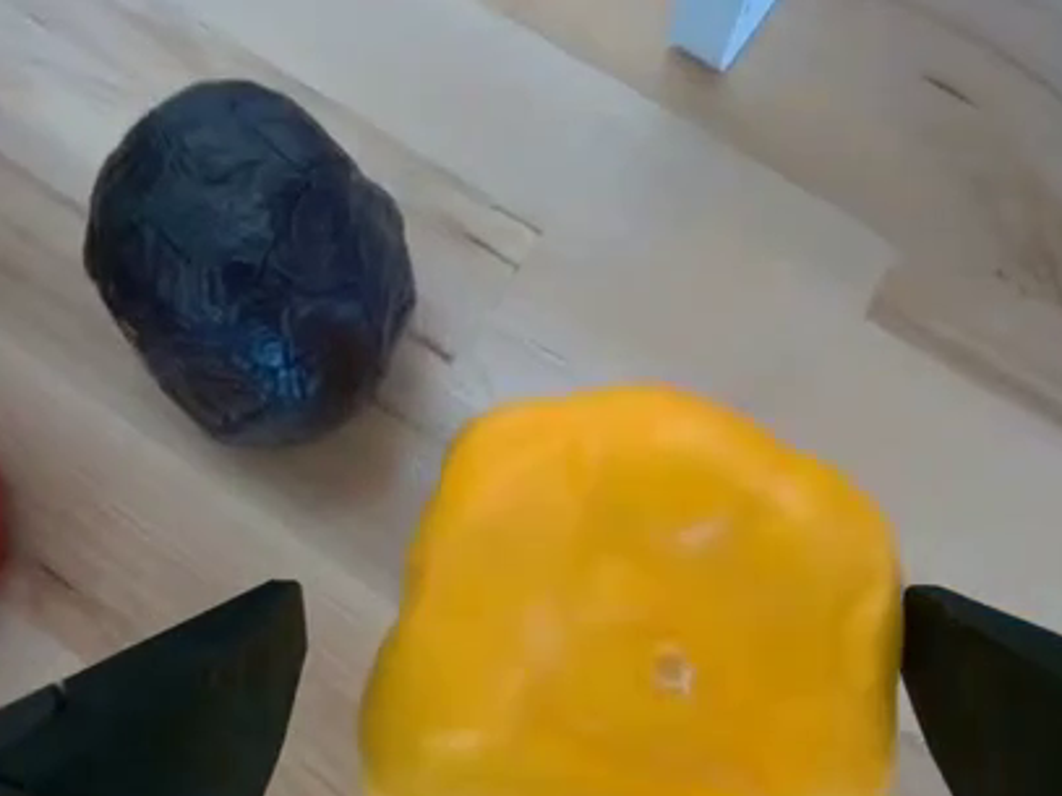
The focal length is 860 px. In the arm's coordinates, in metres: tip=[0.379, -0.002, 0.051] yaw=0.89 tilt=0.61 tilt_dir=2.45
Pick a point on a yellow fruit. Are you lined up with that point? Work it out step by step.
Yellow fruit: pixel (643, 651)
Going straight down, the gripper lands at: (608, 620)
Gap right in the picture: about 0.003 m
Gap up in the picture: about -0.004 m
Picture right, in the arm's axes = (cos(yaw), sin(yaw)) = (cos(0.89), sin(0.89)) = (0.629, 0.777)
Picture up, in the arm's axes = (-sin(yaw), cos(yaw)) = (-0.777, 0.629)
Move = gap right * picture right + gap up * picture up = 0.003 * (0.629, 0.777) + (-0.004) * (-0.777, 0.629) = (0.005, 0.000) m
Goal = tip + move = (0.379, -0.002) + (0.005, 0.000) = (0.384, -0.002) m
Distance to move = sqrt(0.005^2 + 0.000^2) = 0.005 m
Lined up (within 0.02 m)? 0.005 < 0.02, so yes
